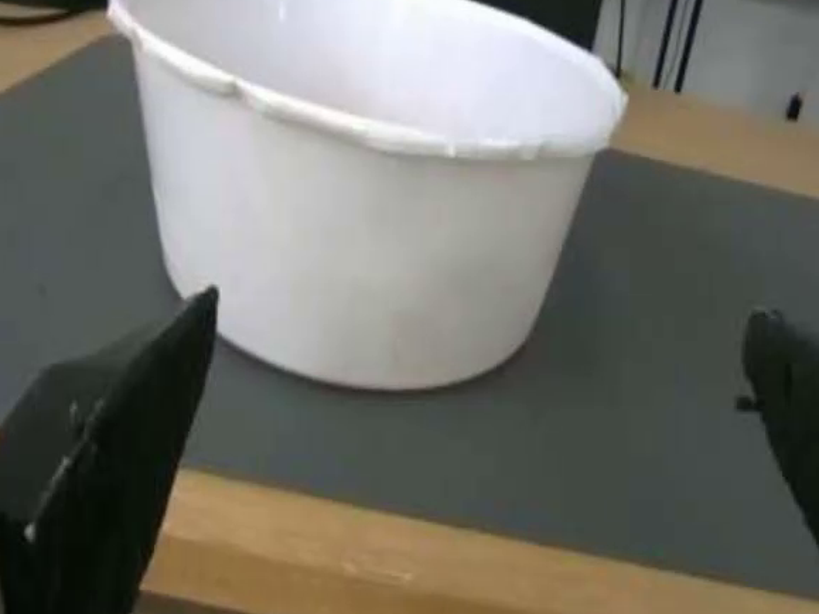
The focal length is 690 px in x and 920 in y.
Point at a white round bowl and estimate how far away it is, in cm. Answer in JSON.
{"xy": [362, 167], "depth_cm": 23.1}
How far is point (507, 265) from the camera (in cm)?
27.3
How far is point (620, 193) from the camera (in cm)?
51.8
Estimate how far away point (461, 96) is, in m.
0.407
